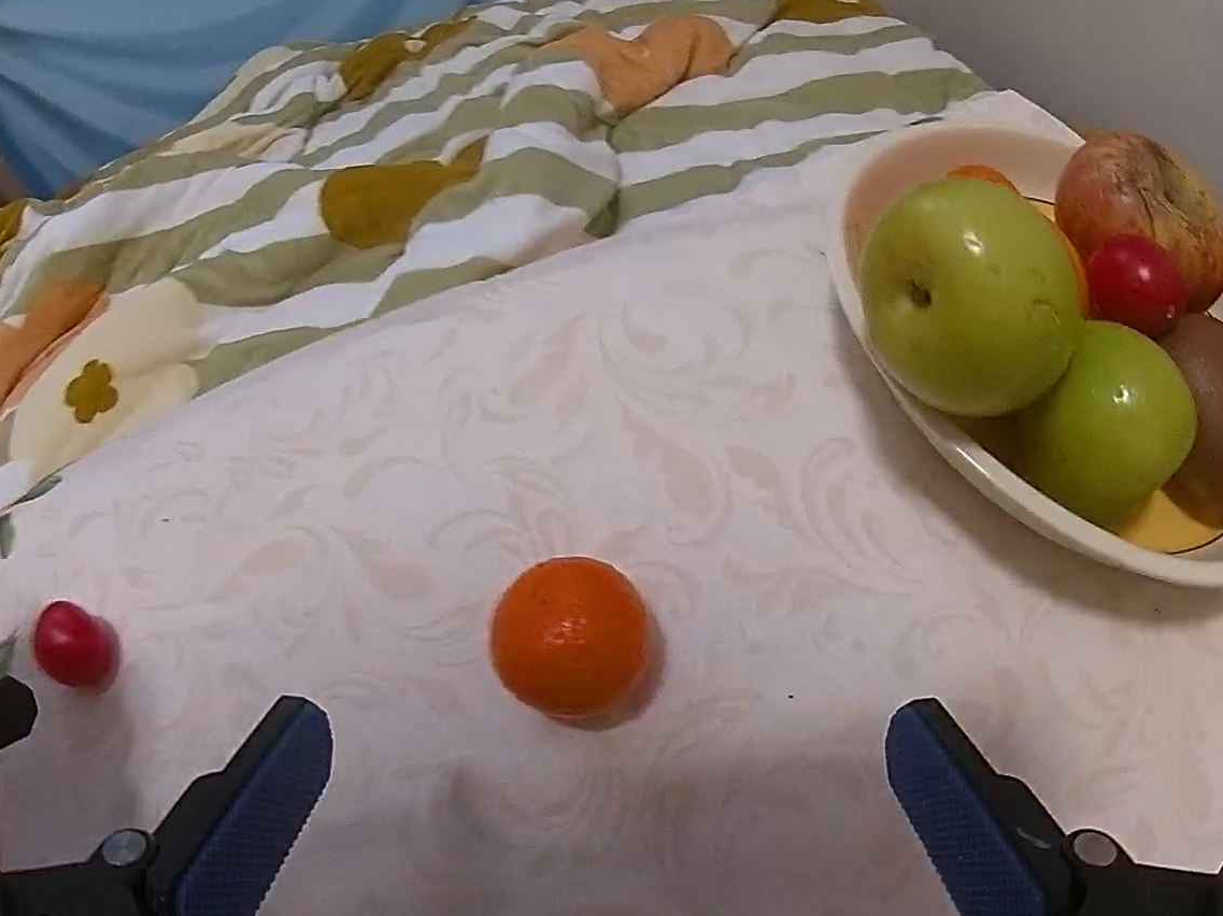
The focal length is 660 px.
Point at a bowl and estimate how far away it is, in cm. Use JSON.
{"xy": [911, 160], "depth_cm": 20.0}
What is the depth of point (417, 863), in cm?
14.7
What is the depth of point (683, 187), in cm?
53.5
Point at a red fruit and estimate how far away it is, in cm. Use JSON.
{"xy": [74, 646], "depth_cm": 17.1}
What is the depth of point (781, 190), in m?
0.263
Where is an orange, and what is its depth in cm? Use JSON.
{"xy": [570, 631], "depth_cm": 13.9}
